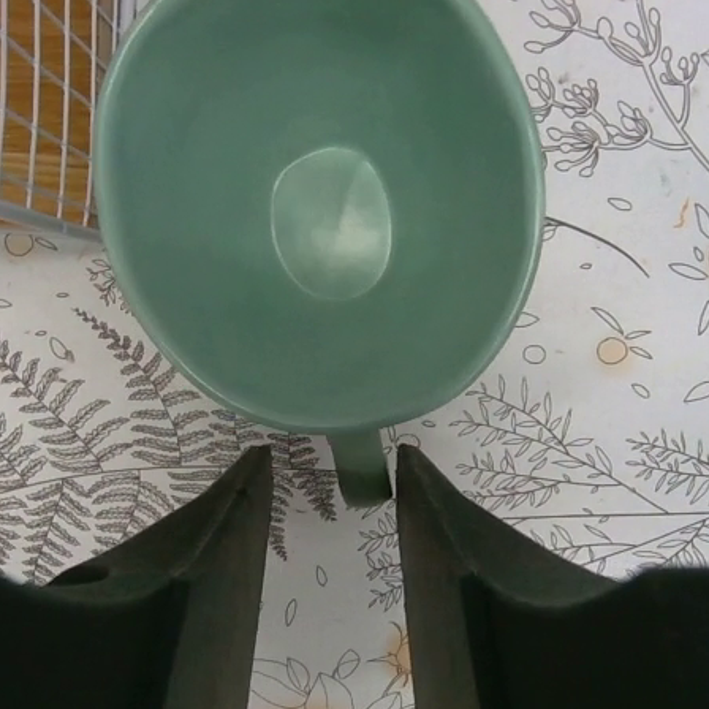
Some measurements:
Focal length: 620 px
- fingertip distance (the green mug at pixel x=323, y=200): 3.0 inches.
